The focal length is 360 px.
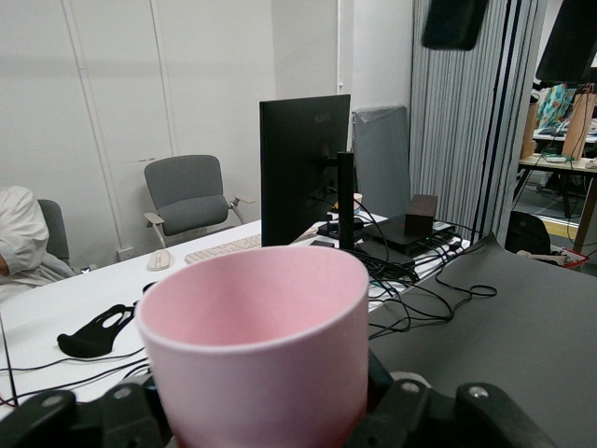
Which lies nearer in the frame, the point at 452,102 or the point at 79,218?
the point at 79,218

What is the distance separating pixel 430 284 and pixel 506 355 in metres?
0.274

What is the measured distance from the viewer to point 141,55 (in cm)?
196.3

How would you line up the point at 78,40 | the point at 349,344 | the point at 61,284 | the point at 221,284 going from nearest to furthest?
1. the point at 349,344
2. the point at 221,284
3. the point at 61,284
4. the point at 78,40

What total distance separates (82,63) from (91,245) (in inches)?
37.77

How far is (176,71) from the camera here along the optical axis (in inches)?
83.15

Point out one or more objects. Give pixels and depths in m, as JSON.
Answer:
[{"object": "pink cup", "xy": [256, 350], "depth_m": 0.086}]

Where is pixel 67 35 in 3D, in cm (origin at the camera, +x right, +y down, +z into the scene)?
(-112.9, -93.1, 173.0)

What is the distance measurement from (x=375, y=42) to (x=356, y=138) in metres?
0.568

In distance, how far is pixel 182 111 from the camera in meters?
2.193

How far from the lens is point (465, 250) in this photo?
42.90 inches

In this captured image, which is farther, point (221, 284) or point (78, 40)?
point (78, 40)

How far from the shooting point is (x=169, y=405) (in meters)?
0.100

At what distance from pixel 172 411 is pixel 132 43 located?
2274mm

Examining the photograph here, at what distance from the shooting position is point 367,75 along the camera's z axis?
2146mm

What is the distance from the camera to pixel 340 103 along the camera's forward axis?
3.236 feet

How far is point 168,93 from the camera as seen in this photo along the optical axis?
6.929 ft

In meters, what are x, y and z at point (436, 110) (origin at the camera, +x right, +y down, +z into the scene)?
(0.857, -0.748, 2.293)
